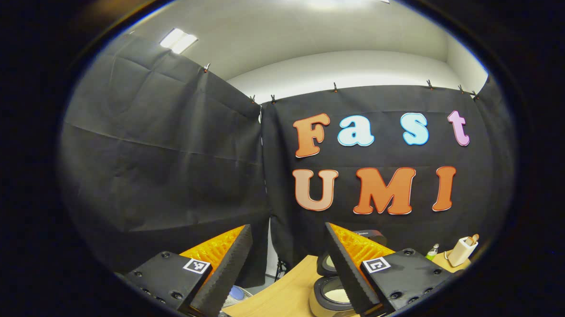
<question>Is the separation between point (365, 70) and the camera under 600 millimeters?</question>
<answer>no</answer>
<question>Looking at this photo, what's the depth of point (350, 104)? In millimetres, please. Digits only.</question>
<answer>936</answer>
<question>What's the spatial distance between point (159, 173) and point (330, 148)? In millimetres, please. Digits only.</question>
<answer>975</answer>
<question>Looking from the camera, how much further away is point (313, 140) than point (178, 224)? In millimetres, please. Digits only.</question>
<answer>563</answer>
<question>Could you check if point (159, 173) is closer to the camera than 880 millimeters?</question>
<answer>yes</answer>
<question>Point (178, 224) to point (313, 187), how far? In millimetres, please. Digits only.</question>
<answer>848</answer>
